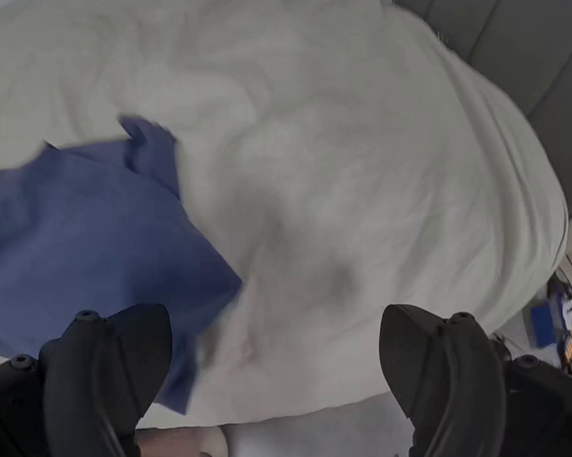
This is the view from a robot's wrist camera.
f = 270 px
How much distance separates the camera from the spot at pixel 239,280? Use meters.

0.172 meters.

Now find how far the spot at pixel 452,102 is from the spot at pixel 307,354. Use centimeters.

35.8 centimeters.

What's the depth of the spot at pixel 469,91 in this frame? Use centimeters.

30.5 centimeters.

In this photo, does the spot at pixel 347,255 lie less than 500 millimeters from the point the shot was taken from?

Yes.

